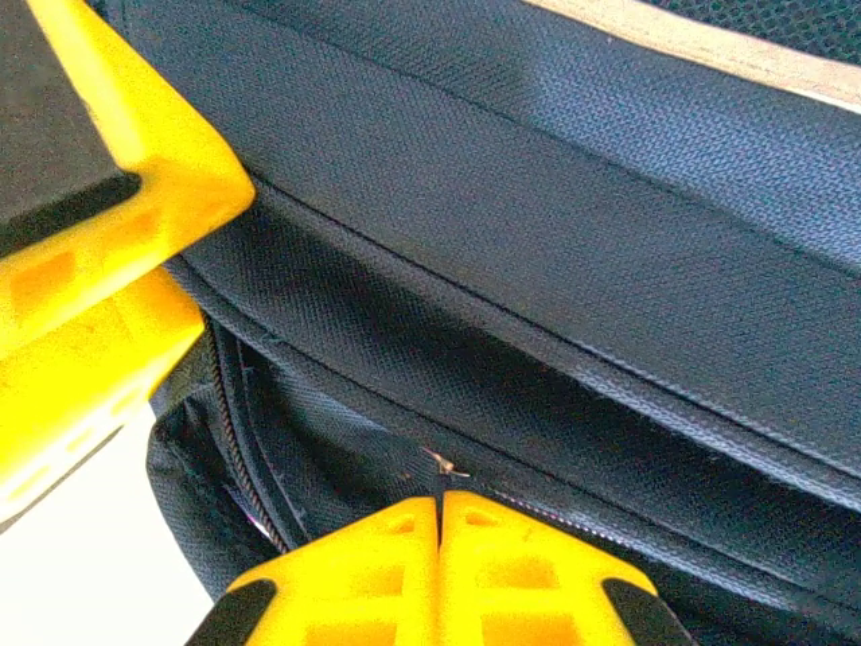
How far away from the fingertips is the bag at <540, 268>? Tell me briefly. -> About 4.8 cm from the bag.
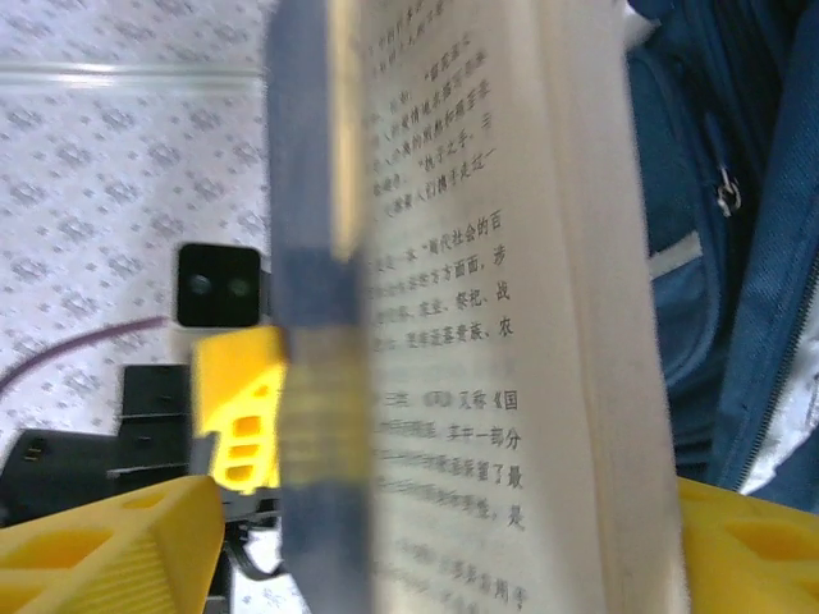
How far away from the fingertips is the zipper teeth at <783, 371>? Tell me briefly. -> About 15.1 cm from the zipper teeth at <783, 371>.
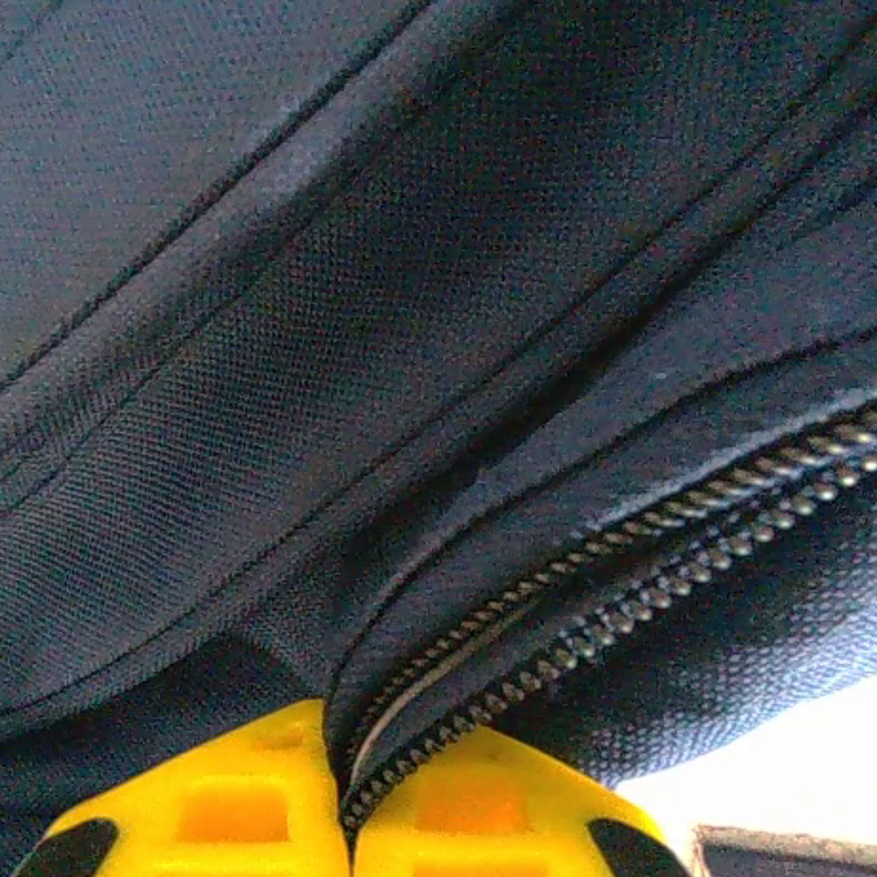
How far away from the fingertips is the zipper teeth at <824, 461>? Tell me briefly. -> About 6.2 cm from the zipper teeth at <824, 461>.
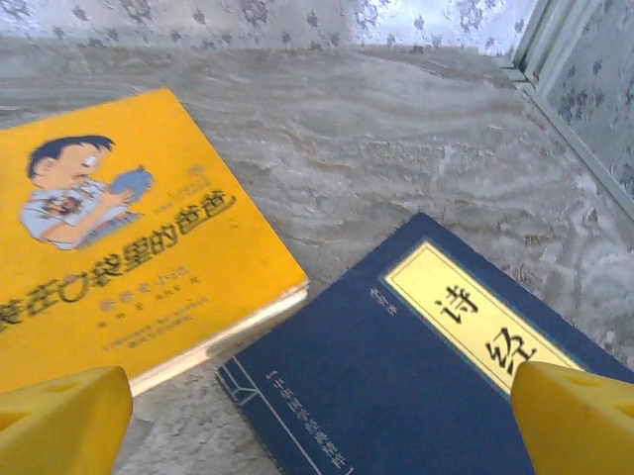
How far away from the fingertips is the book at <142, 261>? Tell me briefly. -> About 13.3 cm from the book at <142, 261>.
